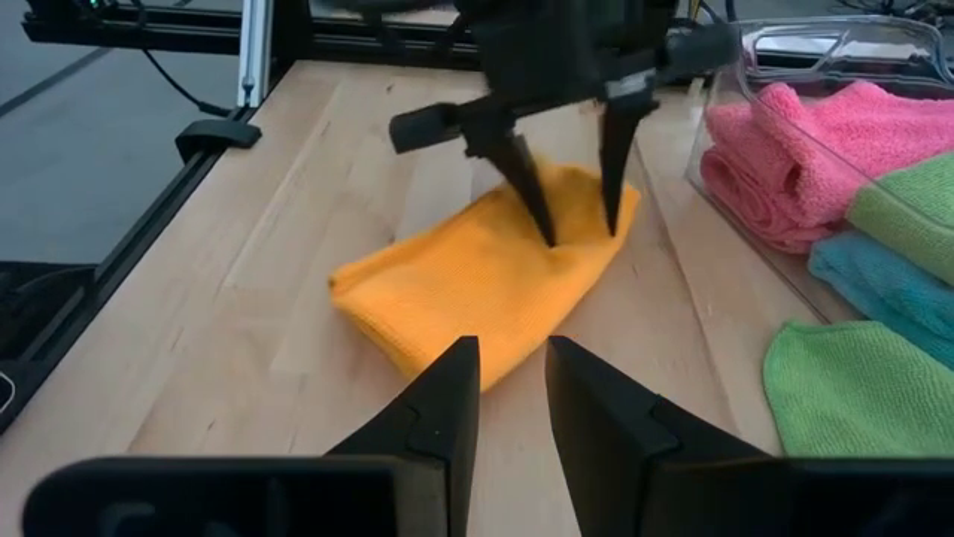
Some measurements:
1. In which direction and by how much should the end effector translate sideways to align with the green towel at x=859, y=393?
right by 18.0 cm
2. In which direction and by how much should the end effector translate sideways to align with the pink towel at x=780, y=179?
right by 17.5 cm
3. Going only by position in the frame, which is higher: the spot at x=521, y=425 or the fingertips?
the fingertips
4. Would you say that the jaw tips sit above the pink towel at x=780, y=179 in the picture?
no
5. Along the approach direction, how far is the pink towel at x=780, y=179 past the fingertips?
about 19.5 cm
